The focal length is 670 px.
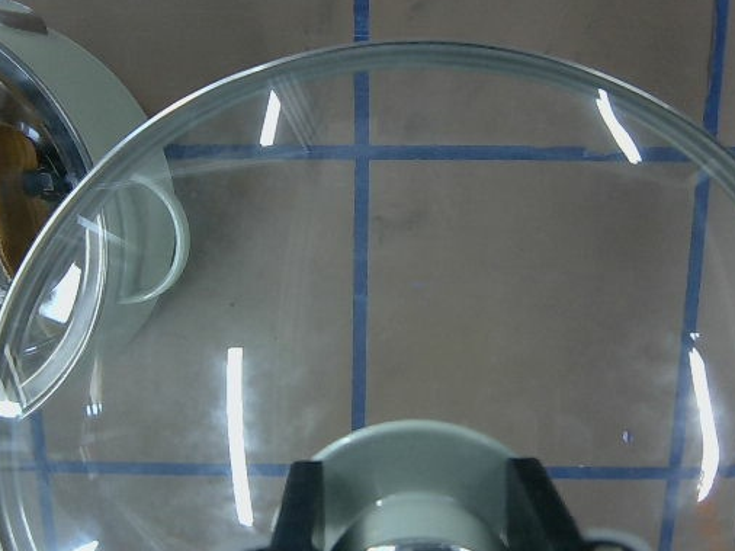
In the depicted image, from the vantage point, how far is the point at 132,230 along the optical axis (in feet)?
1.06

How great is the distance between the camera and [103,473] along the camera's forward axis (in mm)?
418

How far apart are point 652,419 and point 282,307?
0.913 feet

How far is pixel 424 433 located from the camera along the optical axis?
0.15 meters

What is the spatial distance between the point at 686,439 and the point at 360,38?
367 millimetres

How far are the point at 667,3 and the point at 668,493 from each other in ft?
1.13

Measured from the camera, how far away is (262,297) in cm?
45.2

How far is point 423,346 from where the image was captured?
0.48 metres

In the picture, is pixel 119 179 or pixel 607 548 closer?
pixel 607 548

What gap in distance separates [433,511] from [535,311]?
13.88 inches

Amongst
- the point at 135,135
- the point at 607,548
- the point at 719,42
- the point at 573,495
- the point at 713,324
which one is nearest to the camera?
the point at 607,548

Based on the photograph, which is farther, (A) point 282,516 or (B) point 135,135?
(B) point 135,135

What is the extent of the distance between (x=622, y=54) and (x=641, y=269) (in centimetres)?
14.7

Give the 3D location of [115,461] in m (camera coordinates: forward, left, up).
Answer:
(0.417, 0.154, -0.114)

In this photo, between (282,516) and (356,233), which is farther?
(356,233)

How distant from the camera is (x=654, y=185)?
451mm

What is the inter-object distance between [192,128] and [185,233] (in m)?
0.20

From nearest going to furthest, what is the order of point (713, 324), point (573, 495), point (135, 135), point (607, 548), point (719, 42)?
point (607, 548), point (135, 135), point (719, 42), point (713, 324), point (573, 495)

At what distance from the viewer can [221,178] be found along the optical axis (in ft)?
1.37

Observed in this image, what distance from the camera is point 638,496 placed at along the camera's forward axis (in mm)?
502

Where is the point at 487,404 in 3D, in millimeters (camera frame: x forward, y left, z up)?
(487, -86, -93)

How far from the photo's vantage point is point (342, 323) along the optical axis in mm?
473

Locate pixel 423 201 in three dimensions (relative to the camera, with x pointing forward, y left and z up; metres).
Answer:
(0.457, -0.038, 0.051)
